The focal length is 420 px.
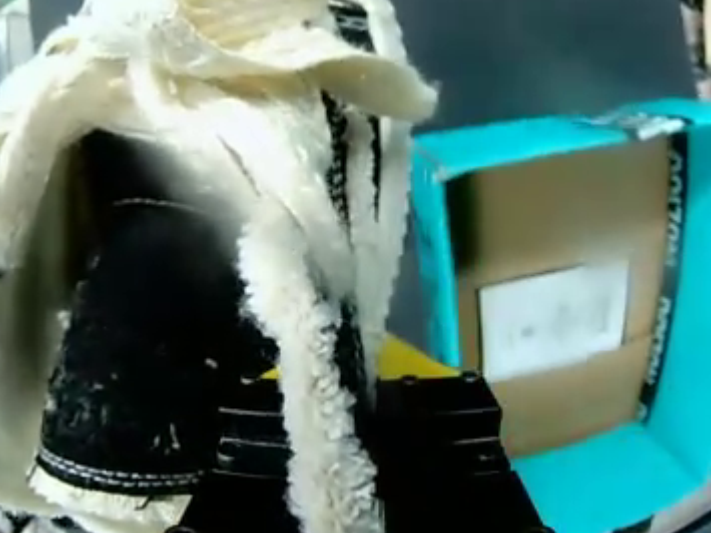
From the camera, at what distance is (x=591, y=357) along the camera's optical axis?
0.405 meters

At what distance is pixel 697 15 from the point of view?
2.482ft

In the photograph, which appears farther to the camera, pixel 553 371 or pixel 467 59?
pixel 553 371

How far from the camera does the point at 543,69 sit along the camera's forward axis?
0.308m

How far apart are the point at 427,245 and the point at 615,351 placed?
0.294 meters

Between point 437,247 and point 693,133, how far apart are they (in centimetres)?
29.4

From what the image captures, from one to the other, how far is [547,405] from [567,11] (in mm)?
404

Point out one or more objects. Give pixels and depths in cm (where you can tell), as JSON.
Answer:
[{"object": "shoe", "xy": [185, 211]}, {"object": "shoebox", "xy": [603, 291], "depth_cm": 37.7}]

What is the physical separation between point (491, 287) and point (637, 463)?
299mm

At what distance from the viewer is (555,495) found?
0.381 metres

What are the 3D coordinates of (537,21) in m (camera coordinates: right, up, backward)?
(0.158, 0.202, -0.293)

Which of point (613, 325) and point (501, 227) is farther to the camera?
point (613, 325)

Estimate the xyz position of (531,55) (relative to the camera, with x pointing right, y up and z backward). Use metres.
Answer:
(0.151, 0.173, -0.304)

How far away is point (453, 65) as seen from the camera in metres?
0.312

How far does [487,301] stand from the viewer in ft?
1.256

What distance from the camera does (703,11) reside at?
0.729 meters

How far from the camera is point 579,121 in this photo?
271 millimetres

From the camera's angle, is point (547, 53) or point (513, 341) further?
point (513, 341)
